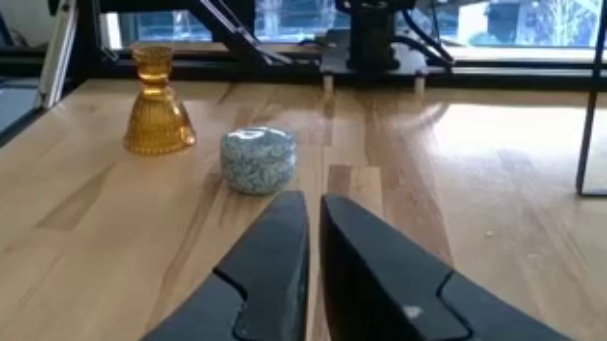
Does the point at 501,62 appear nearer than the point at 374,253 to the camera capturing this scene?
No

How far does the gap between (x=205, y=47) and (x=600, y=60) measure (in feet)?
1.67

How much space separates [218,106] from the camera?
686 mm

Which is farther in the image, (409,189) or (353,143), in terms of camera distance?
(353,143)

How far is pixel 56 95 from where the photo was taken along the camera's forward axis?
70.2 cm

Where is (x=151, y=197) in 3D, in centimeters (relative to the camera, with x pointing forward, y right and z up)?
(50.3, -12.4, -2.1)

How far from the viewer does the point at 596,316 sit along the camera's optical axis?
0.38 m

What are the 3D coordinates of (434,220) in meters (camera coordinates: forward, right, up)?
(0.476, 0.096, -0.036)

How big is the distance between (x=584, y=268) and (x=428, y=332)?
1.319 ft

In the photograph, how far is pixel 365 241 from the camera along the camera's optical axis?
8.6cm

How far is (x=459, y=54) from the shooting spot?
81.9cm

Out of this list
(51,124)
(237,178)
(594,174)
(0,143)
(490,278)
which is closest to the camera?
(490,278)

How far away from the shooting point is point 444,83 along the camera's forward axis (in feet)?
2.46

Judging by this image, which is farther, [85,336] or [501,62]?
[501,62]

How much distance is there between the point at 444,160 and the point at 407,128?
7.9 cm

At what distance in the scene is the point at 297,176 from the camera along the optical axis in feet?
1.77

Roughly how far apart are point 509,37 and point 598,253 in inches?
131.67

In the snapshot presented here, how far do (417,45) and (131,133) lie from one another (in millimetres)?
381

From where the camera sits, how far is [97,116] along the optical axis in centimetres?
66.1

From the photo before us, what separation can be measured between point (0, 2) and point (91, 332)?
12.551 ft

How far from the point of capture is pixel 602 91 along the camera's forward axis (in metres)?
0.73

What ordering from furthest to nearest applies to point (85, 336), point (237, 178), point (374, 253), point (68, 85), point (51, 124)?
1. point (68, 85)
2. point (51, 124)
3. point (237, 178)
4. point (85, 336)
5. point (374, 253)

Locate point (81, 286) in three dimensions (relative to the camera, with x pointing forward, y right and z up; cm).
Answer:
(39.4, -14.1, -7.2)
